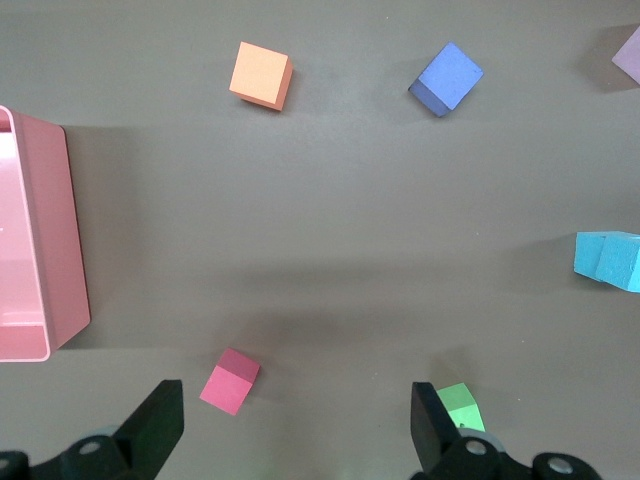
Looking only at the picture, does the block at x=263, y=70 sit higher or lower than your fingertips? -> Higher
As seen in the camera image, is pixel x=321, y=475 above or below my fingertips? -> Below
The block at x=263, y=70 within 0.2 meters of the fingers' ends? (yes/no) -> No
